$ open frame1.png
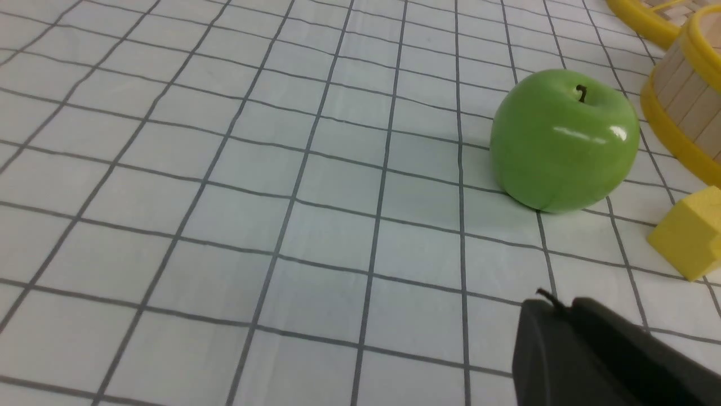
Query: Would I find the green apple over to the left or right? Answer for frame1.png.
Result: right
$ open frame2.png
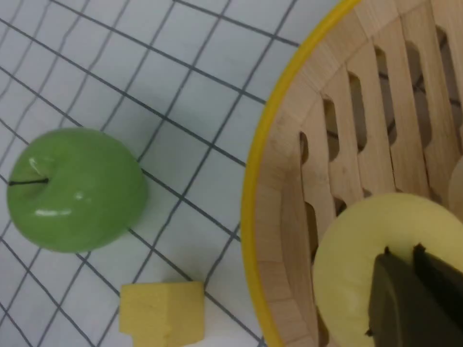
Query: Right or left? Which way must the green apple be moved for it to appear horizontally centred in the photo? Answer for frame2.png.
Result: right
